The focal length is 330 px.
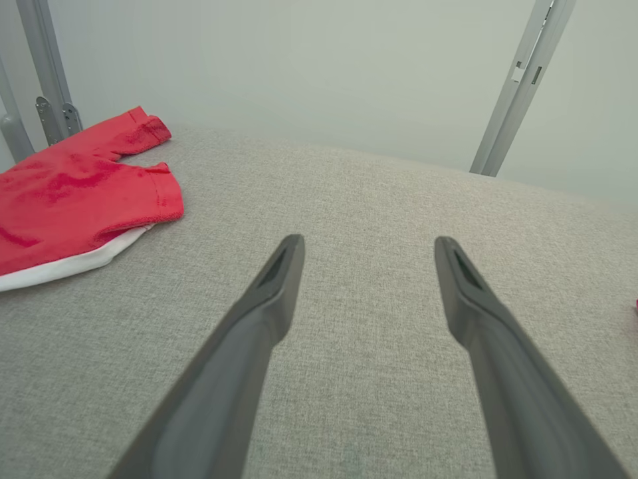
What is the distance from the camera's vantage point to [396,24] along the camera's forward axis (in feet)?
1.965

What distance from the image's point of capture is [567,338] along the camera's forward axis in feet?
0.716

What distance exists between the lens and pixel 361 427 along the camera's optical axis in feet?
0.572

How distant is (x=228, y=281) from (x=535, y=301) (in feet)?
0.778

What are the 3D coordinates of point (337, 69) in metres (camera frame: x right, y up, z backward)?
(0.039, 0.358, -0.666)

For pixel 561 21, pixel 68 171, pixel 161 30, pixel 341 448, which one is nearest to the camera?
pixel 341 448

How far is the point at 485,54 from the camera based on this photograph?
0.600 meters

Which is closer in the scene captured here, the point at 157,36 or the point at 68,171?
the point at 68,171

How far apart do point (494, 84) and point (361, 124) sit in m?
0.293

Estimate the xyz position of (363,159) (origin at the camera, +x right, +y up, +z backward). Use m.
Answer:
(0.060, 0.107, -0.428)

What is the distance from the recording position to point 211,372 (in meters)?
0.066

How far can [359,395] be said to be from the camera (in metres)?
0.186

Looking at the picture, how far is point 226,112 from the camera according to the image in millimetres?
758

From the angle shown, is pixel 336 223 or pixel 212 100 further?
pixel 212 100

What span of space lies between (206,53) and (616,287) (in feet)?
2.604

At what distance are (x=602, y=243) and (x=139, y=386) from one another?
437 millimetres

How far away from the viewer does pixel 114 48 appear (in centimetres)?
71.1

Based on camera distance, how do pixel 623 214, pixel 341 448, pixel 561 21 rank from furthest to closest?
pixel 561 21
pixel 623 214
pixel 341 448

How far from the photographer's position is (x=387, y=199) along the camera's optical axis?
1.123 ft

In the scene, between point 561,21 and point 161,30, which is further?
point 161,30

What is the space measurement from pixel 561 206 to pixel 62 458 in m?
0.512

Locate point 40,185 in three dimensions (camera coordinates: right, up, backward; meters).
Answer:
(-0.229, 0.044, -0.282)

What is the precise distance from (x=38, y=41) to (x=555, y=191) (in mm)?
1031
